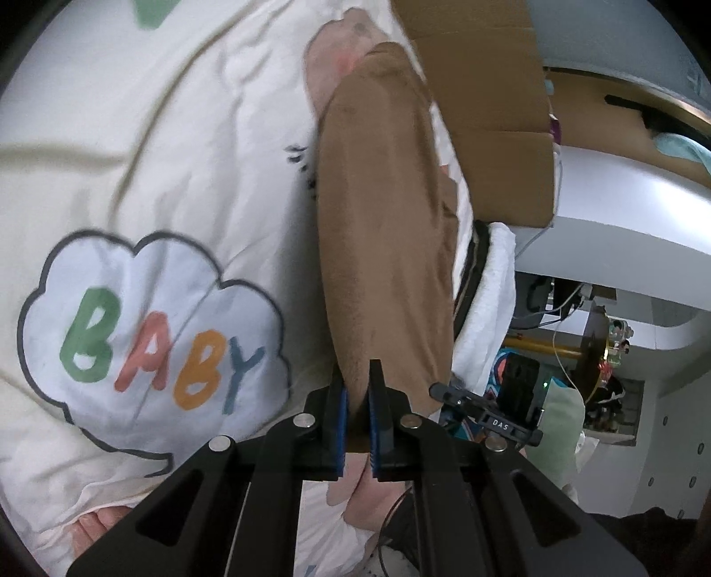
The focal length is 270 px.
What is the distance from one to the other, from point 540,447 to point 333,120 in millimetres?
760

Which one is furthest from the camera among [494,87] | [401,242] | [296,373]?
[494,87]

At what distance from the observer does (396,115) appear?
0.719 ft

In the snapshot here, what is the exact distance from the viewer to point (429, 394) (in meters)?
0.272

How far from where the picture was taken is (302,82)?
0.144 metres

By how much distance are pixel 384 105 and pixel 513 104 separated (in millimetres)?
306

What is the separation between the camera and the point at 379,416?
80mm

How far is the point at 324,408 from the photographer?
0.285 feet

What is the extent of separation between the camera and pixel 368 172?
7.60 inches

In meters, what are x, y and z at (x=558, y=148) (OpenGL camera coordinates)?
(0.410, 0.306, -0.380)

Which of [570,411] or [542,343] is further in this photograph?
[542,343]

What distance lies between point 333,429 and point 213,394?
0.089 meters

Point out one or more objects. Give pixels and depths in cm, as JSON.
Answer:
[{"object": "cream quilt", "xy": [147, 146], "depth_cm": 7.6}, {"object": "brown fleece garment", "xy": [382, 231], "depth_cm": 21.1}, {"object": "cardboard box", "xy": [489, 102], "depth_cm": 33.6}]

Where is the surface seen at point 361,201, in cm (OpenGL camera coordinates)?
(0.2, 7.0, -18.9)

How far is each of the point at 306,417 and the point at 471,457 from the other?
0.169ft

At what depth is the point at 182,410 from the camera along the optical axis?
0.110m

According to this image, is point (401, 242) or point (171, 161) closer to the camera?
point (171, 161)

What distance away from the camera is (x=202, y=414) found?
121mm
